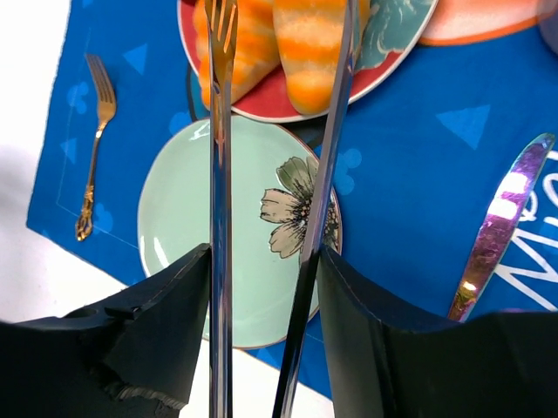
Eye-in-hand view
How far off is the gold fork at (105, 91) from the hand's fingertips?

31 cm away.

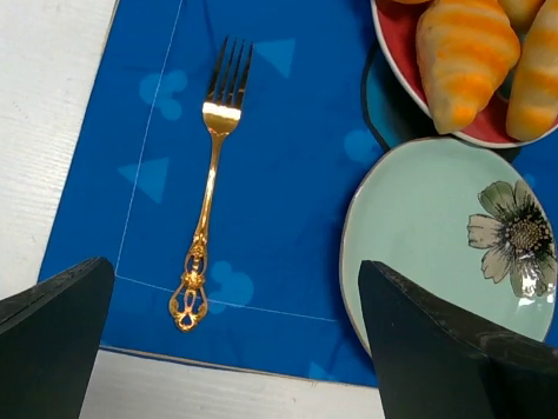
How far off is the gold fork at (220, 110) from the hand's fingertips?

20 cm away.

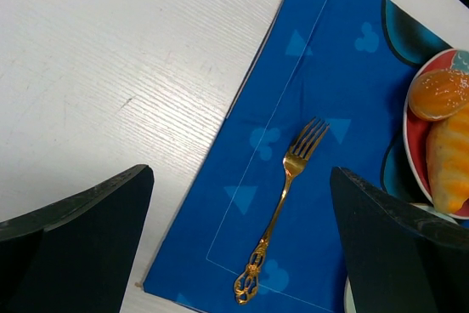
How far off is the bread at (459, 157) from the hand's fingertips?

32 cm away.

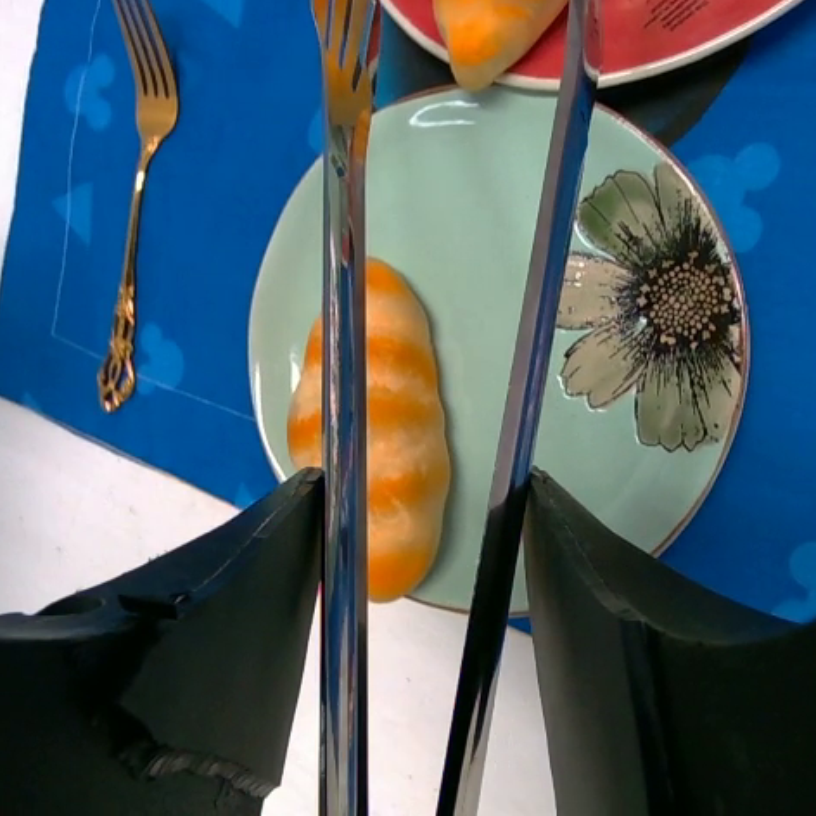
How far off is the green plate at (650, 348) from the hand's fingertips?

12 cm away.

